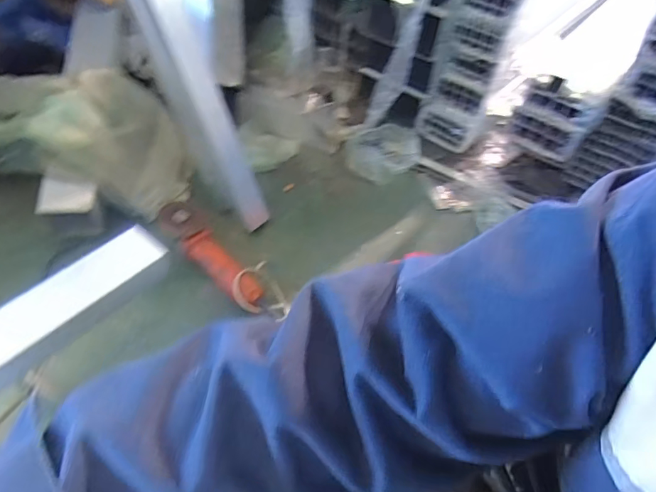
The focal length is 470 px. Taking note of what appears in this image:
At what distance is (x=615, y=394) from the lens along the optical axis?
0.212m

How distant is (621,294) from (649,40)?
0.782 m

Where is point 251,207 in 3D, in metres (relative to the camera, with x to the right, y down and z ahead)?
(-0.184, -0.091, 1.104)

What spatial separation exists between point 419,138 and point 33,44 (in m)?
1.033

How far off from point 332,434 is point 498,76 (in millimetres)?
1009

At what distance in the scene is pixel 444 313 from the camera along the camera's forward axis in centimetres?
22.2

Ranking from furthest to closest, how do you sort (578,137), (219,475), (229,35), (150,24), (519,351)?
(229,35) → (578,137) → (150,24) → (219,475) → (519,351)

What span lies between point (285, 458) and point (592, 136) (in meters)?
0.964

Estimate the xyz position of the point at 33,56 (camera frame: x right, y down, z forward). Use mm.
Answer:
(-791, -508, 1212)

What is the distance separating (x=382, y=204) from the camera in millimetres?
1198

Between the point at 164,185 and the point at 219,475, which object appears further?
the point at 164,185

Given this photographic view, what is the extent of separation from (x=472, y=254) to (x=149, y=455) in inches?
7.53

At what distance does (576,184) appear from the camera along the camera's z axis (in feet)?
3.511

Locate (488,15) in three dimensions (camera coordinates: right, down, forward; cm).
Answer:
(31.9, -45.9, 94.3)

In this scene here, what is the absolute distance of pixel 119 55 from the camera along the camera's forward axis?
1.222 m

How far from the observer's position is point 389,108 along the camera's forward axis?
1134 millimetres

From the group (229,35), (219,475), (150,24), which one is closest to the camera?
(219,475)

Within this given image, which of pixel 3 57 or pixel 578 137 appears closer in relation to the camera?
pixel 578 137

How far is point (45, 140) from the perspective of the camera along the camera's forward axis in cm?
87.2

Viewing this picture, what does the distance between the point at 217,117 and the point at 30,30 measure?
1.960 feet

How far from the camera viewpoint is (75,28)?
3.861 ft

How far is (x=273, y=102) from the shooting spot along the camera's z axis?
122.8cm

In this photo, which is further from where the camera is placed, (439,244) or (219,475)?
(439,244)
